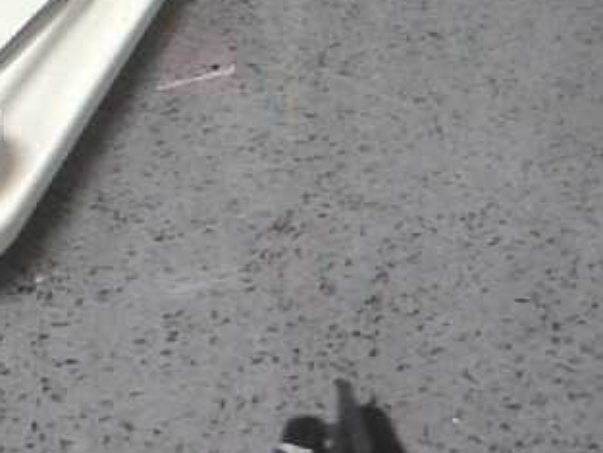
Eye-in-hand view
[request] Let me know the depth of point (x=349, y=224).
[reply] ~0.242m.
[request] Point (x=224, y=218) to point (x=463, y=74), how far?
[reply] ~0.114m.
[request] Does the gap between the lens and point (x=521, y=91) exceed 0.1m? True or false?
[reply] True.
[request] I need the actual distance from point (x=521, y=91) to point (x=349, y=224), not the on-screen one.
[reply] ~0.097m.
